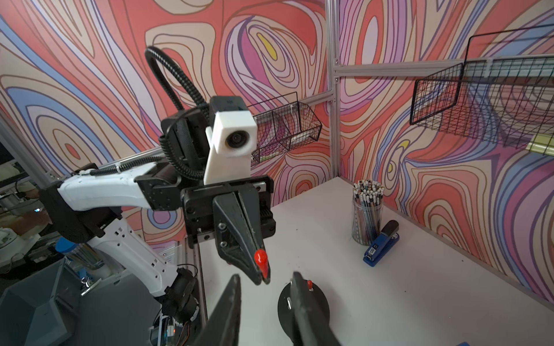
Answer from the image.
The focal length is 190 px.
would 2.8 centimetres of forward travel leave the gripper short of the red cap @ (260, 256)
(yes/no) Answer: yes
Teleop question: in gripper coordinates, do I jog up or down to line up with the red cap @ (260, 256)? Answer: down
